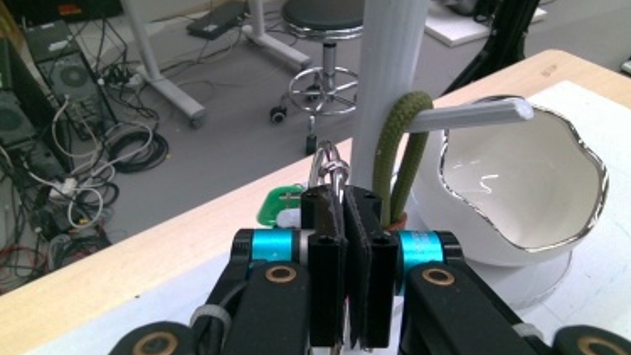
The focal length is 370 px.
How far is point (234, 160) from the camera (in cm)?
137.1
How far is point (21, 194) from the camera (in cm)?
121.3
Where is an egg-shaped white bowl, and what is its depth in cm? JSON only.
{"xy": [509, 189], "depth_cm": 32.2}
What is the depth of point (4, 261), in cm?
110.4
